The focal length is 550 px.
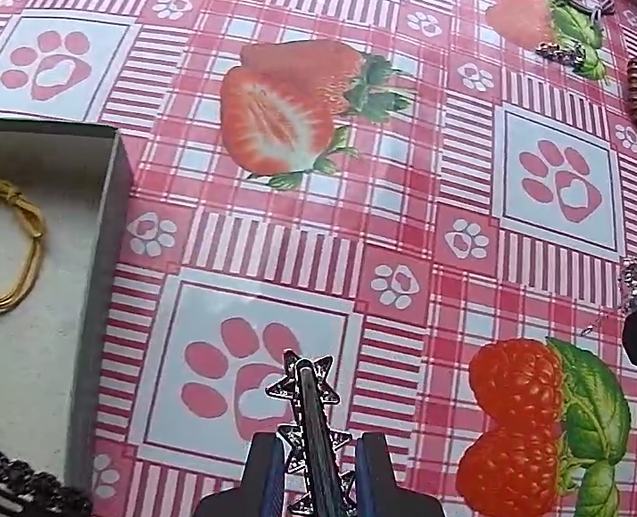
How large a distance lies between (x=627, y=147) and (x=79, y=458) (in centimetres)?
30.4

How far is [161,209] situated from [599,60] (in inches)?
10.66

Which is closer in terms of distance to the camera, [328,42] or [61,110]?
[61,110]

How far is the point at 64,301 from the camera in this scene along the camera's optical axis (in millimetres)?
191

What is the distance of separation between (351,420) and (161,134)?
0.467 feet

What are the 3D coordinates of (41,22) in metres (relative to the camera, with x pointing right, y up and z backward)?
(-0.142, 0.125, -0.241)

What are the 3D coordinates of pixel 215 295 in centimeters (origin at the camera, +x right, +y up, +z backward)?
(-3.9, -1.4, -20.5)

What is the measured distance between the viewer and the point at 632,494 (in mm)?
201

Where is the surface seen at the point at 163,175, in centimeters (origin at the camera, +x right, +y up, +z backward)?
(-6.4, 3.5, -22.1)

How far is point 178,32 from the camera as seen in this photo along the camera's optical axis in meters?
0.248

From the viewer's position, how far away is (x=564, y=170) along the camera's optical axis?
0.255m

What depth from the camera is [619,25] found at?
1.038ft

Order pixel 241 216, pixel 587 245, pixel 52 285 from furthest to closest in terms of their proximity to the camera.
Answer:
1. pixel 587 245
2. pixel 241 216
3. pixel 52 285

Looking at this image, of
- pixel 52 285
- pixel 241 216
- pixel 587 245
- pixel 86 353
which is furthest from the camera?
pixel 587 245

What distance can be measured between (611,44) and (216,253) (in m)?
0.285

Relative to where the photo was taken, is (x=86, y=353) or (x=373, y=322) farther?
(x=373, y=322)

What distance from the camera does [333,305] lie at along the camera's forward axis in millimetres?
210

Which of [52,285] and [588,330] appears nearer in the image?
[52,285]

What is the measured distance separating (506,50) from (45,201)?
0.245 metres

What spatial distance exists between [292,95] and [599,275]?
0.543ft

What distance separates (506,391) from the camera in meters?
0.209

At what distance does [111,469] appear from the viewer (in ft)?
0.577

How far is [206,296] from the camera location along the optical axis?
204mm
